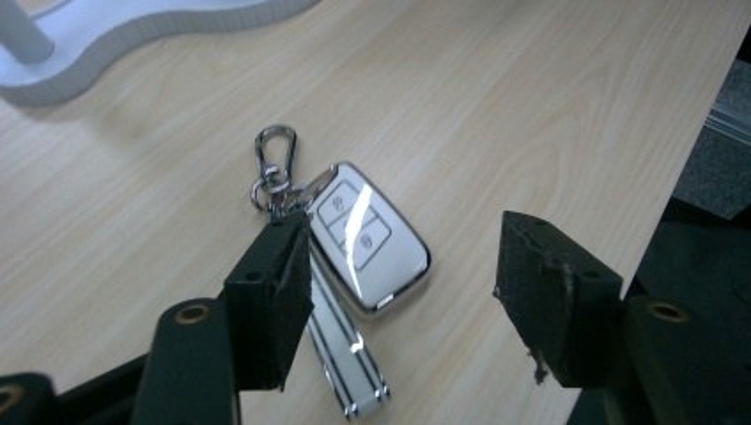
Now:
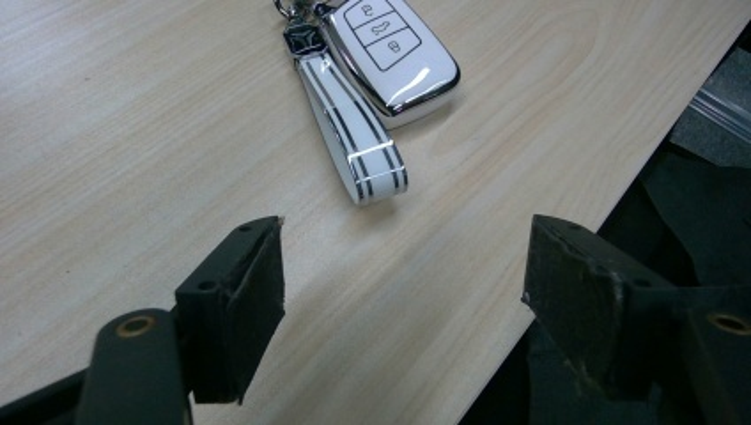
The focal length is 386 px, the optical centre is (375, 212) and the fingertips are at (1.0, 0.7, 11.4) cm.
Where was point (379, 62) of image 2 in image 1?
[354, 261]
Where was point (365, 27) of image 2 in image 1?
[337, 223]
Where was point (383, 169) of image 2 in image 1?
[366, 392]
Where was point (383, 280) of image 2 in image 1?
out of view
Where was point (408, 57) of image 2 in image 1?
[380, 252]
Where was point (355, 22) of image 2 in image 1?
[328, 218]
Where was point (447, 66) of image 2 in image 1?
[417, 253]
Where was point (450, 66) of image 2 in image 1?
[421, 252]
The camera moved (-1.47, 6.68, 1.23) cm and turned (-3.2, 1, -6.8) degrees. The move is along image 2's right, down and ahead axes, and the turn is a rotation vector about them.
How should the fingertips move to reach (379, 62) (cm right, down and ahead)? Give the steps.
Same point in image 1: (354, 261)
Lens distortion: small
With the camera's turn undone = (354, 261) rotated by (3.2, -1, 6.8) degrees = (343, 236)
Disparity in y = 236 - 62 = 174 px
Pixels from centre = 236 - 212 = 24 px
Depth = (focal length * move down - pixels from centre * move ahead) / disparity = (386 * 6.68 - 24 * 1.23) / 174 = (2578.48 - 29.52) / 174 = 2548.96 / 174 = 14.6 cm
Right of the camera = (x - centre x) * depth / focal length = (379 - 375) * 14.6 / 386 = 0.2 cm
Down from the camera = (y - centre y) * depth / focal length = (62 - 212) * 14.6 / 386 = -5.7 cm
Offset = (right, down, depth) - fingertips = (0.2, -5.7, 14.6) - (1.0, 0.7, 11.4) = (-0.8, -6.4, 3.2) cm
Between the fingers? no
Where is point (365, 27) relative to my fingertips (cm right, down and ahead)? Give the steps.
Same point in image 1: (337, 223)
Lens distortion: small
With the camera's turn undone = (337, 223) rotated by (3.2, -1, 6.8) degrees = (330, 196)
Disparity in y = 196 - 27 = 169 px
Pixels from centre = 196 - 212 = -16 px
Depth = (focal length * move down - pixels from centre * move ahead) / disparity = (386 * 6.68 - (-16) * 1.23) / 169 = (2578.48 - (-19.68)) / 169 = 2598.16 / 169 = 15.4 cm
Right of the camera = (x - centre x) * depth / focal length = (365 - 375) * 15.4 / 386 = -0.4 cm
Down from the camera = (y - centre y) * depth / focal length = (27 - 212) * 15.4 / 386 = -7.4 cm
Offset = (right, down, depth) - fingertips = (-0.4, -7.4, 15.4) - (1.0, 0.7, 11.4) = (-1.4, -8.1, 4.0) cm
Between the fingers? no
